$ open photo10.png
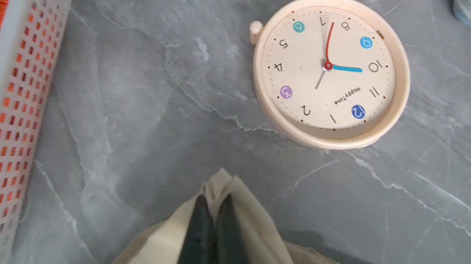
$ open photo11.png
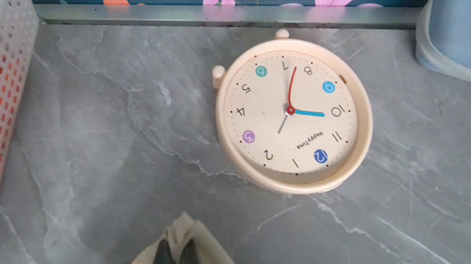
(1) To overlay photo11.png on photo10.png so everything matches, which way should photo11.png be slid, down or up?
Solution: up
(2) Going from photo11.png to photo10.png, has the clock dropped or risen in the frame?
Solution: risen
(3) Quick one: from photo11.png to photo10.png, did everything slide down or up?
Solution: up
